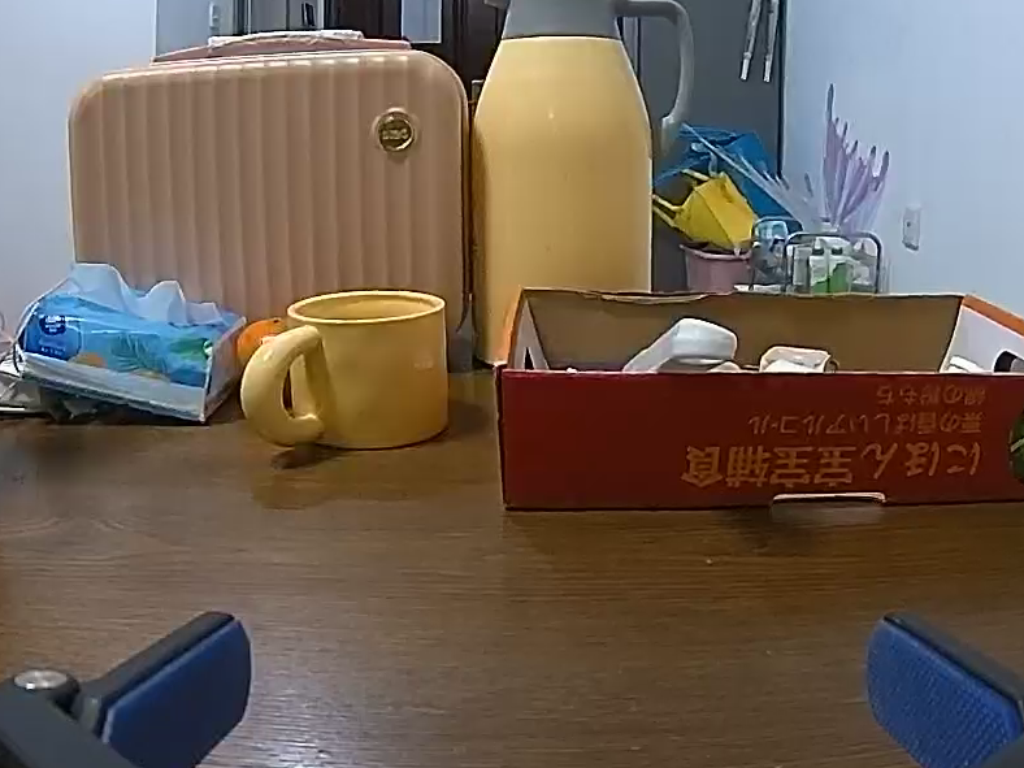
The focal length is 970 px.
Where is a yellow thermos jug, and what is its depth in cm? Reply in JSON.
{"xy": [563, 160], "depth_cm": 68.7}
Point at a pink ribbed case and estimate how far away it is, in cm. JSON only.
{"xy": [268, 166], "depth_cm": 66.7}
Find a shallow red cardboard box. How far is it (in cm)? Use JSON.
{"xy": [807, 446], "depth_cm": 45.7}
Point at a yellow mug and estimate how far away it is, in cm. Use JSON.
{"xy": [359, 368], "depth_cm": 53.9}
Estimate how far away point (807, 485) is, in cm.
46.4
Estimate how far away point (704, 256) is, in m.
2.983
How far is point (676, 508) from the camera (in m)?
0.469
